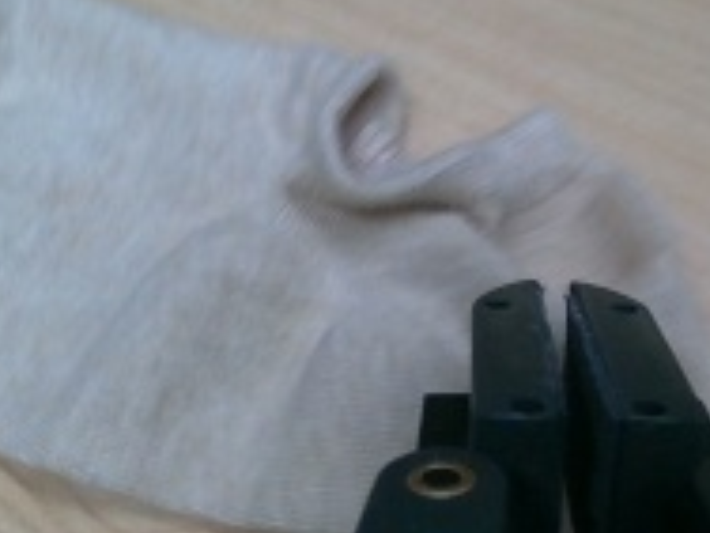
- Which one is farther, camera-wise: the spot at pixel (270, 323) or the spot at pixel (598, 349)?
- The spot at pixel (270, 323) is more distant.
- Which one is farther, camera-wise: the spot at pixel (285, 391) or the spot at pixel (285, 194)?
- Probably the spot at pixel (285, 194).
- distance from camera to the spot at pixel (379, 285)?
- It's roughly 10.5 centimeters from the lens.
